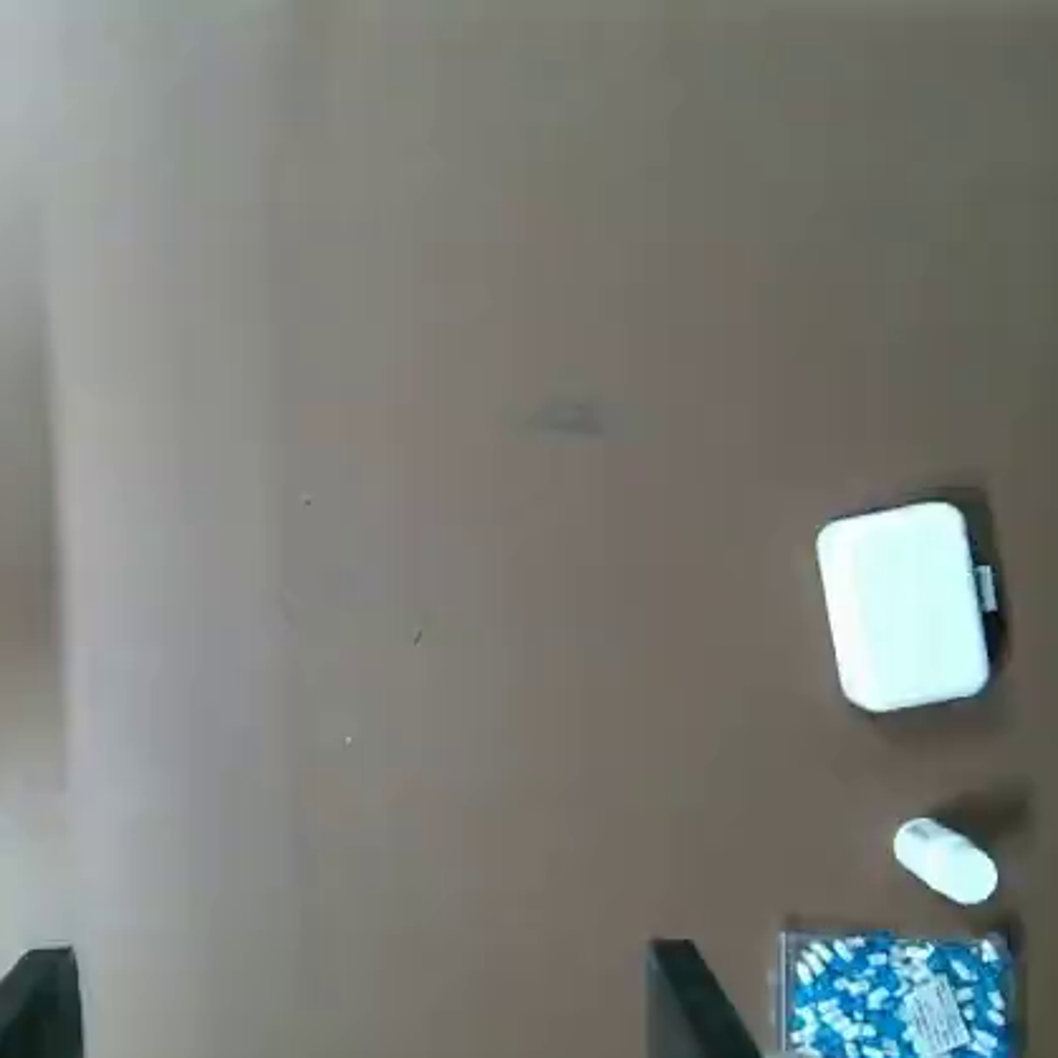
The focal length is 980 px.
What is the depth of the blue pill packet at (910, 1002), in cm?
56.7
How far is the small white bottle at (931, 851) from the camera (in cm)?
52.9
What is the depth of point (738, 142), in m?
0.549
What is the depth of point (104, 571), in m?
0.578
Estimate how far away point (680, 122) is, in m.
0.550
